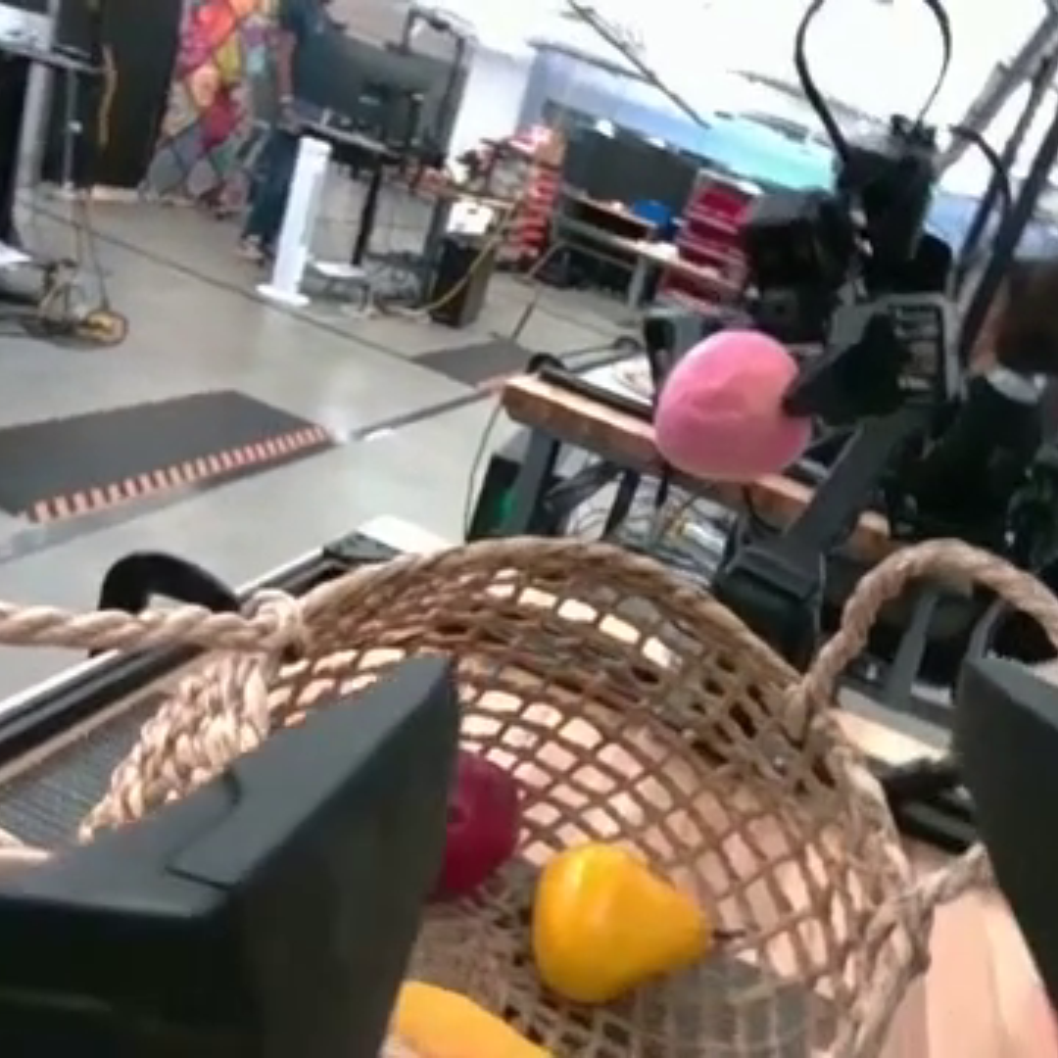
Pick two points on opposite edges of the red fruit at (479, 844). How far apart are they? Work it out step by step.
True size ≈ 7.0 cm
Opposite edges: (472, 891), (493, 764)
Size in the image = √((493 - 472)² + (891 - 764)²) = 129 px
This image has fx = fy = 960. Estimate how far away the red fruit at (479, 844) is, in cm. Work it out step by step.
Distance from the camera = focal length × true size / size in the image = 960 × 7.0 / 129 = 52.1 cm
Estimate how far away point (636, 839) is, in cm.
53.5
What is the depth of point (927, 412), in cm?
54.3
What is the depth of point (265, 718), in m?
0.292
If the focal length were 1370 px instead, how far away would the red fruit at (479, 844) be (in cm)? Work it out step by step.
Distance from the camera = focal length × true size / size in the image = 1370 × 7.0 / 129 = 74.3 cm
